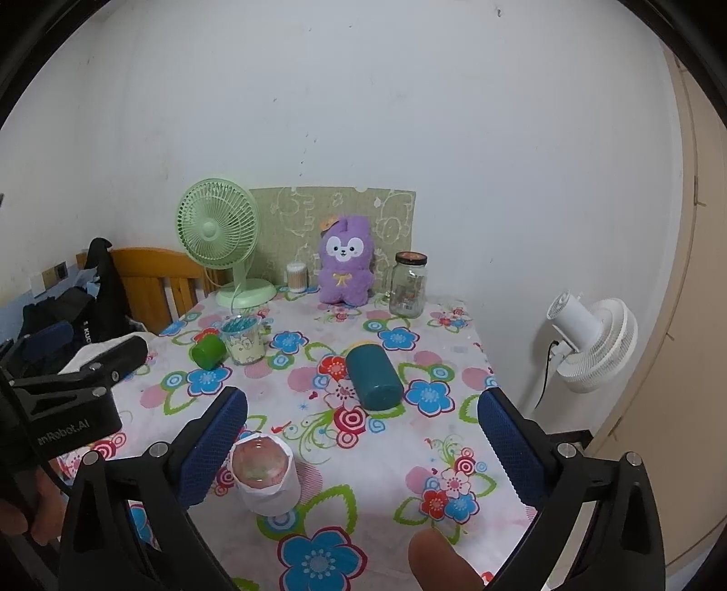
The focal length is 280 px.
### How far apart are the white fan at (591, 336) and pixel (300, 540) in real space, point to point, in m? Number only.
0.76

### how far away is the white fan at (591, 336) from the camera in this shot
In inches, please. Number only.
22

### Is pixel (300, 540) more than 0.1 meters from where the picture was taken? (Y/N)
Y

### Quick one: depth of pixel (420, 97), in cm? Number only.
55

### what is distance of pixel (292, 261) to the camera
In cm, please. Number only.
77

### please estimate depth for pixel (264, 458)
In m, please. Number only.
0.24

